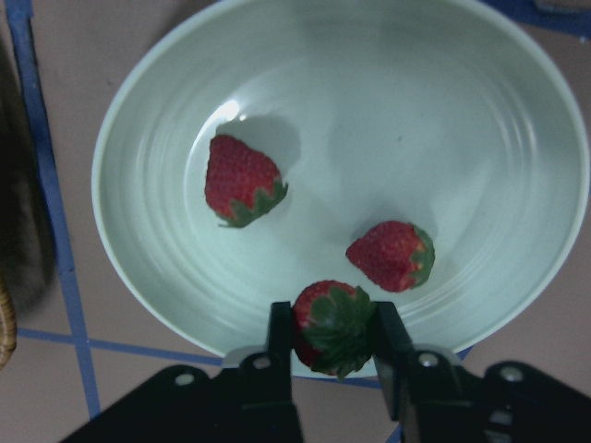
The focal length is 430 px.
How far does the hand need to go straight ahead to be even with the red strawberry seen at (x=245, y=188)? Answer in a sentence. The axial distance from the jaws to the red strawberry seen at (x=245, y=188) is 10 millimeters.
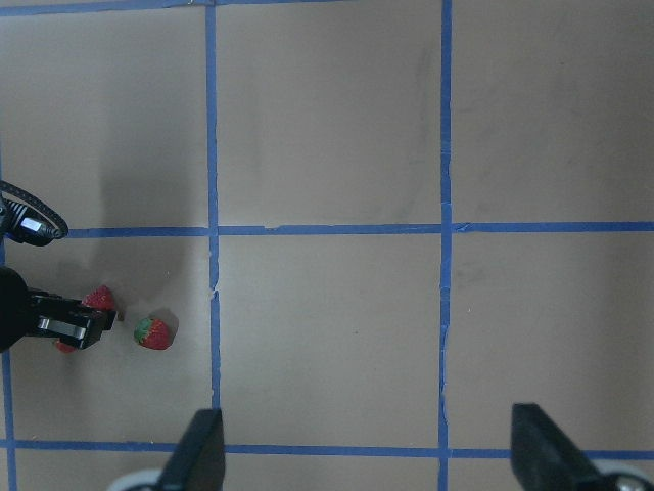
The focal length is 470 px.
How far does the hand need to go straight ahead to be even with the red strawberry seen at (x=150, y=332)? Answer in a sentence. The axial distance from the jaws to the red strawberry seen at (x=150, y=332) is 312 millimeters.
